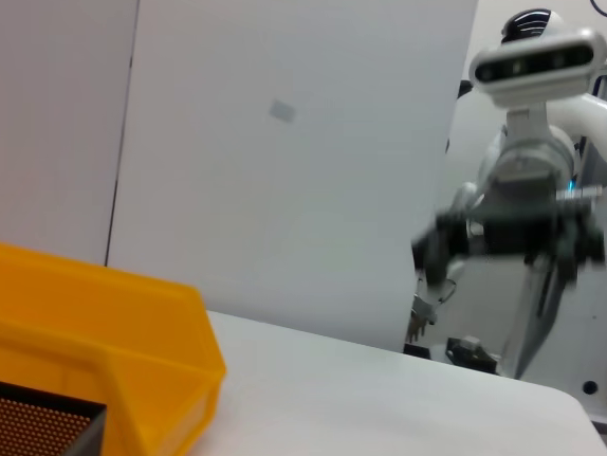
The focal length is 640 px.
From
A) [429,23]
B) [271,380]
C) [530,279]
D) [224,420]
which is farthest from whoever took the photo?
[530,279]

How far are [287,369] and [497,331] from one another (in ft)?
6.727

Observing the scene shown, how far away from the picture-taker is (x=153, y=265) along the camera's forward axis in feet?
2.728

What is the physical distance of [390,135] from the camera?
0.776 meters

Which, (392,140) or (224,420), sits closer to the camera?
(224,420)

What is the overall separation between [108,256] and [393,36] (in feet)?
1.474

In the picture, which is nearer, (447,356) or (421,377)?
(421,377)

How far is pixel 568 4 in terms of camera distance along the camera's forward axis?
2363 millimetres

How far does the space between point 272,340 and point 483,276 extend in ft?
6.314

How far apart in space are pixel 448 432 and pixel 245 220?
35.5 cm

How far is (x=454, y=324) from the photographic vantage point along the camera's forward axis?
2.565 meters

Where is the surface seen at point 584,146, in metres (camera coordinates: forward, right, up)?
(1.895, 0.818, 0.238)

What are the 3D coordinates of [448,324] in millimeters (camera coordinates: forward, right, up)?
(2567, 577, -382)

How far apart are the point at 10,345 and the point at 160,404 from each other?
0.486 ft

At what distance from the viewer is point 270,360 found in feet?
2.280

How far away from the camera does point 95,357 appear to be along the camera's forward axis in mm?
366

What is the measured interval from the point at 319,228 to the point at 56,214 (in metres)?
0.306

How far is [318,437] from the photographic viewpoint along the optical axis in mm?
550

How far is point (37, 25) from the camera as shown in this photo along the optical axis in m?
0.590

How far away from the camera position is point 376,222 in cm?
79.8

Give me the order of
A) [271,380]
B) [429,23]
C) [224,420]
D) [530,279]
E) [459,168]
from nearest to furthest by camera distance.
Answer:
1. [224,420]
2. [271,380]
3. [429,23]
4. [530,279]
5. [459,168]

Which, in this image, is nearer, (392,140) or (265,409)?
(265,409)

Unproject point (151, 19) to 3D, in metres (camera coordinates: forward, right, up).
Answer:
(0.770, -0.180, 0.248)
